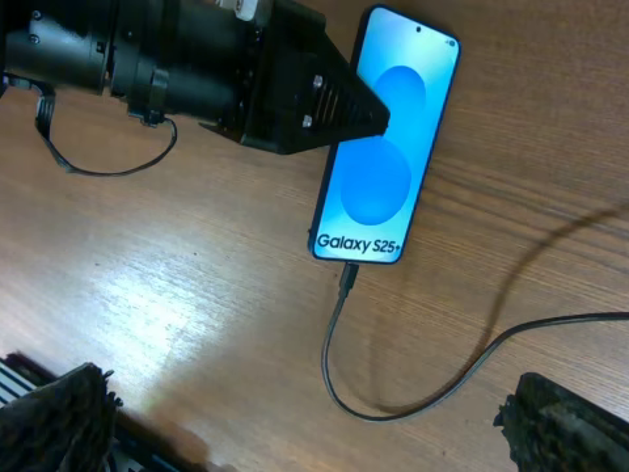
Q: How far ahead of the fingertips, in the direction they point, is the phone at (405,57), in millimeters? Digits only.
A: 213
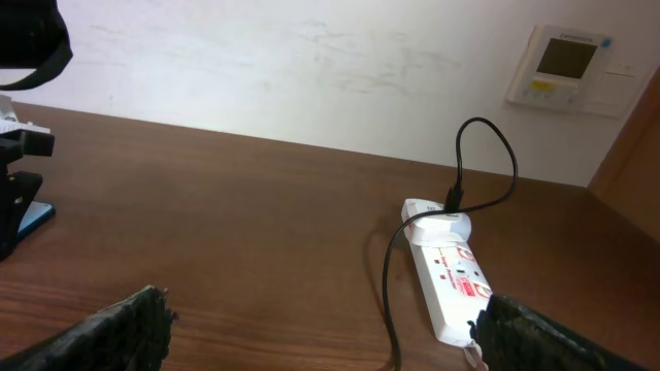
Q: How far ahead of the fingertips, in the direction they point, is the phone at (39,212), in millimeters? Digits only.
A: 222
